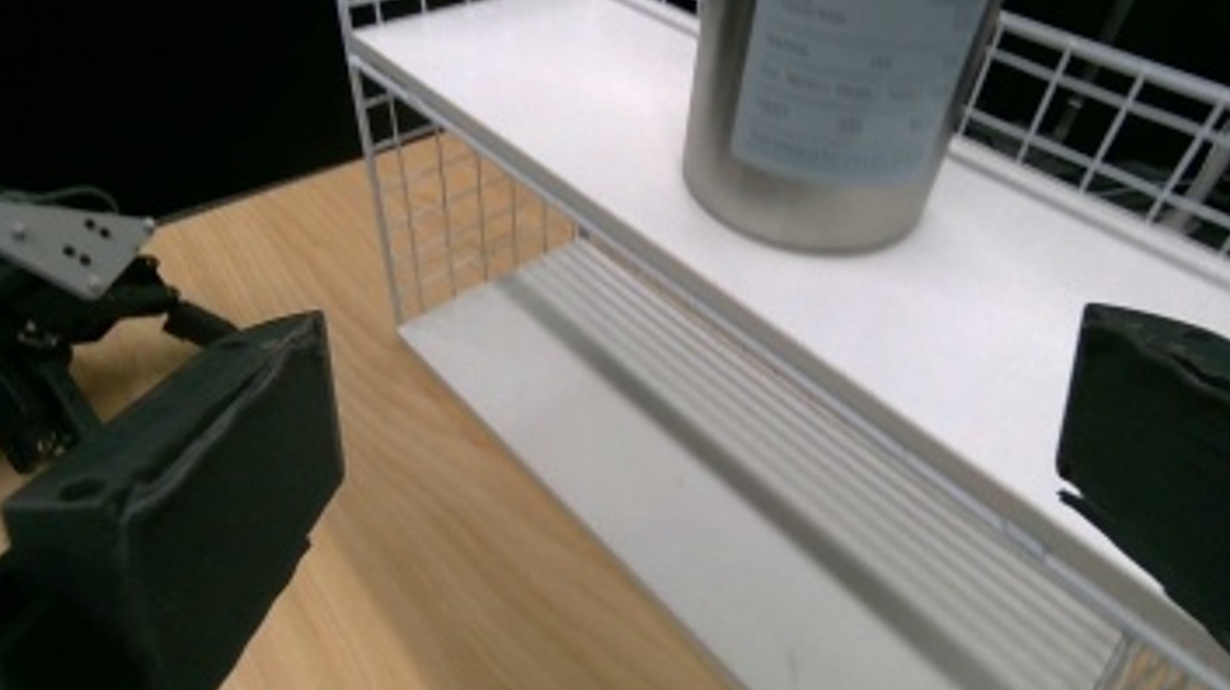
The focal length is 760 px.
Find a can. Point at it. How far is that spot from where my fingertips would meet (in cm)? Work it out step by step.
Where the fingertips would meet: pixel (689, 322), depth ≈ 11.2 cm
Can: pixel (848, 47), depth ≈ 20.3 cm
Ahead = object depth - fingertip depth = 20.3 - 11.2 = 9.1 cm
Right of the fingertips ≈ 5.0 cm
Down from the fingertips ≈ -6.9 cm
Total distance = √(ahead² + right² + down²) = √(9.1² + 5.0² + (-6.9)²) = 12.5 cm
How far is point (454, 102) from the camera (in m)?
0.314
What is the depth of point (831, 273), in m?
0.243
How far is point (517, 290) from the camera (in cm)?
49.4
